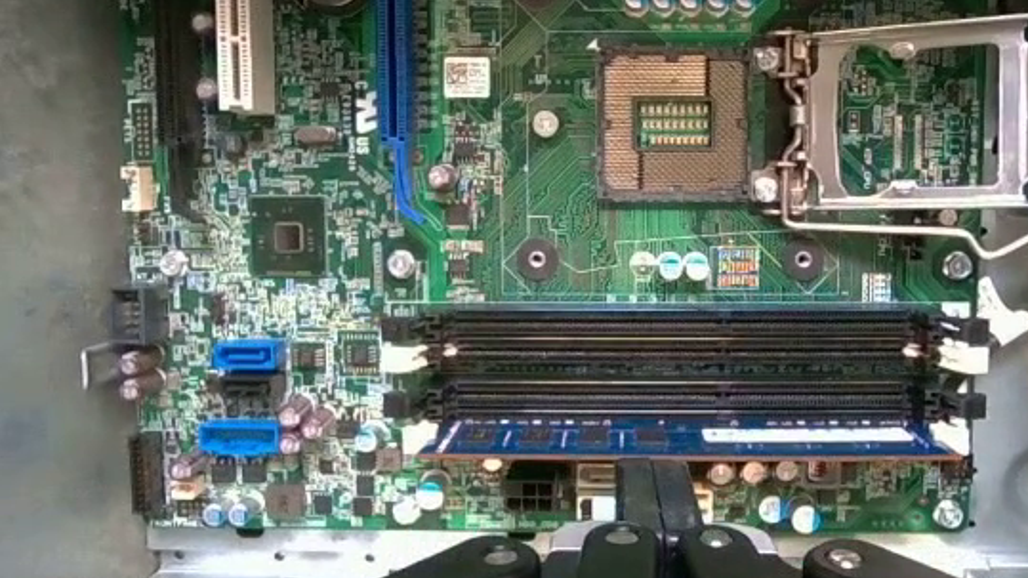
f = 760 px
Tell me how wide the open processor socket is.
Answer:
4.0 cm
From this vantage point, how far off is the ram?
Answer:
19.4 cm
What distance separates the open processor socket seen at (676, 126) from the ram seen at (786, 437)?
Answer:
8.8 cm
